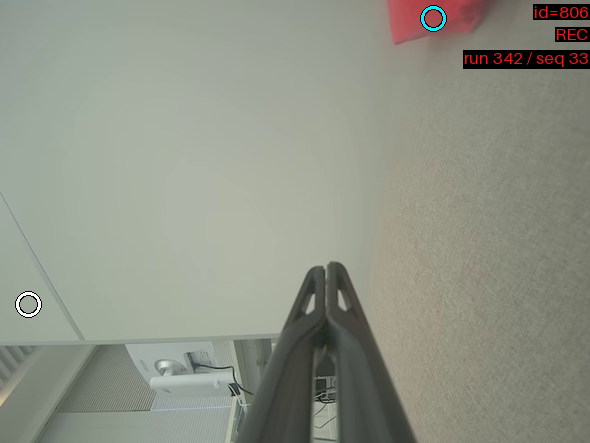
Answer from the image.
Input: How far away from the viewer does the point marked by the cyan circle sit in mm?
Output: 219 mm.
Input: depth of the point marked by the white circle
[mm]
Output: 910 mm.
